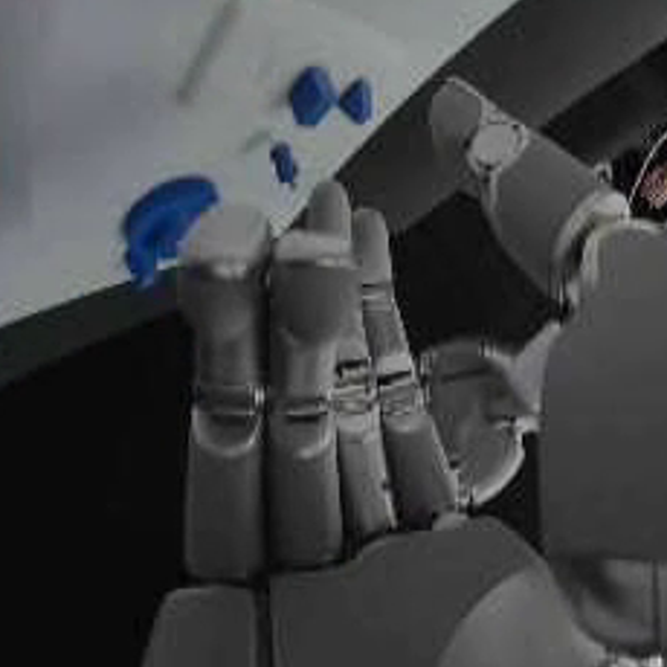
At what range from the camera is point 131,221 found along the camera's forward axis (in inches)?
8.86

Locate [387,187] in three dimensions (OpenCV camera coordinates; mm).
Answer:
(64, -150, 484)

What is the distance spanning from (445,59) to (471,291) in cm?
136.5

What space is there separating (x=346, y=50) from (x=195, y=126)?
3.38 inches

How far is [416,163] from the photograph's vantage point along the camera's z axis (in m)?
0.454

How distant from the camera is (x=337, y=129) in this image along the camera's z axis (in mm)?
275

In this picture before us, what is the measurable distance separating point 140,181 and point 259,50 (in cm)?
9.0

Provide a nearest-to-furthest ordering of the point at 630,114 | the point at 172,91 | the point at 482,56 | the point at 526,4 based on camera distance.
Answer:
the point at 172,91 → the point at 526,4 → the point at 482,56 → the point at 630,114

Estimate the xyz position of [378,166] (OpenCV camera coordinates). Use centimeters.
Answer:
(4.4, -14.3, 40.3)

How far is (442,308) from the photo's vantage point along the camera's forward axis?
1377mm

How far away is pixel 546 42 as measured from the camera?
28.4cm

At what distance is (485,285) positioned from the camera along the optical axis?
1.608 meters

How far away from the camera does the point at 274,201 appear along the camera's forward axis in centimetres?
33.1

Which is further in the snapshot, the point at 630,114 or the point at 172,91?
the point at 630,114

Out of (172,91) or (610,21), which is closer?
(172,91)

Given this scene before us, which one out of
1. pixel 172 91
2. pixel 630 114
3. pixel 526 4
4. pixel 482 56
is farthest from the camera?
pixel 630 114

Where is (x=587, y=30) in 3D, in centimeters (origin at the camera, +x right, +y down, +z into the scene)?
(23.8, -25.0, 28.4)

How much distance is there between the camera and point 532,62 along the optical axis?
317 mm

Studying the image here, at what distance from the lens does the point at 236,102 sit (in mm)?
193

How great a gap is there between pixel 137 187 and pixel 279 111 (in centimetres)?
8.8

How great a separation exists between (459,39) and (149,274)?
0.820ft

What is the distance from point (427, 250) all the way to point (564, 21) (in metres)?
1.198
